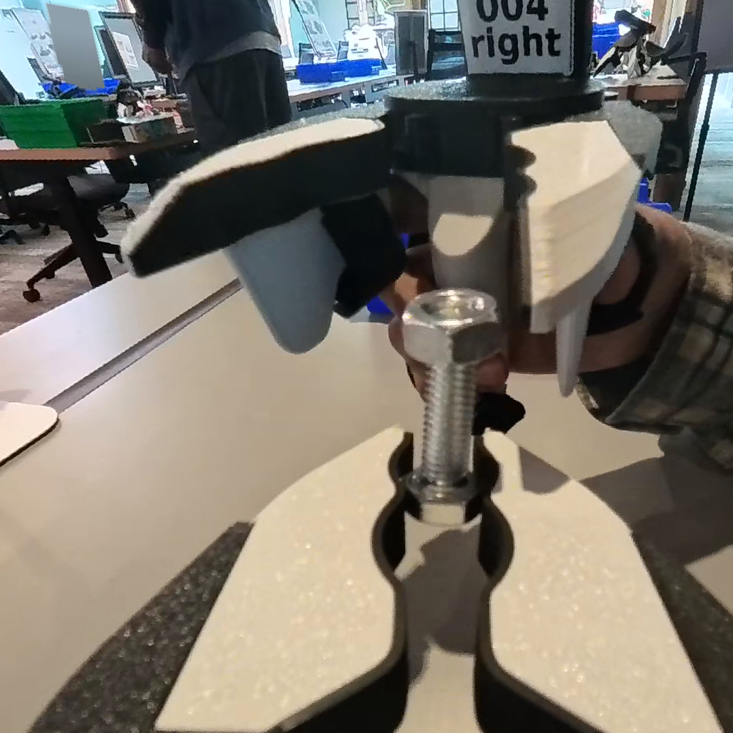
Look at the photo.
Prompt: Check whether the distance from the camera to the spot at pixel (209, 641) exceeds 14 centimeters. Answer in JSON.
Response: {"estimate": false}

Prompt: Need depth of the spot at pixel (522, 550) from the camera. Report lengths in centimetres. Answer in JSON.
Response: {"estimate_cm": 8.3}

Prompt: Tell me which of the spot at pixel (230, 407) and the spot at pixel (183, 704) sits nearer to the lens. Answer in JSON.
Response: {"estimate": "spot at pixel (183, 704)"}

